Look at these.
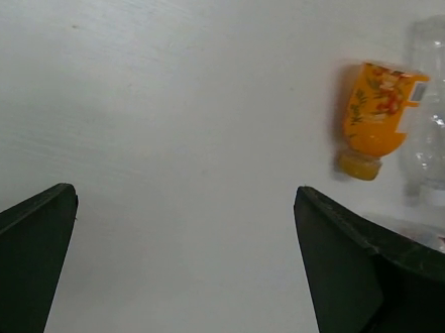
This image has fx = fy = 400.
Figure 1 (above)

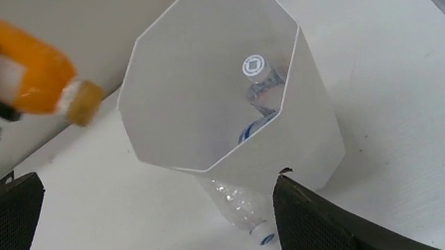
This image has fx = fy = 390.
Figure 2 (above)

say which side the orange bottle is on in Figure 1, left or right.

Right.

